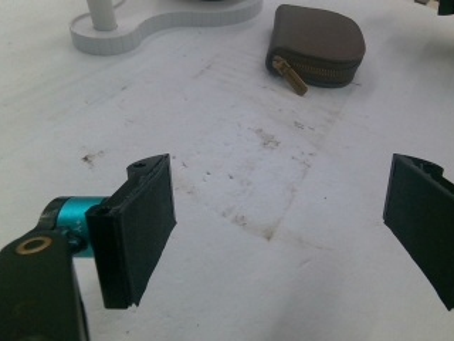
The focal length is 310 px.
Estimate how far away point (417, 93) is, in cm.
28.9
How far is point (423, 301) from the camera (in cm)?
15.4
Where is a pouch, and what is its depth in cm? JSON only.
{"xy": [315, 51], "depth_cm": 25.9}
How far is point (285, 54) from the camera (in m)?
0.26
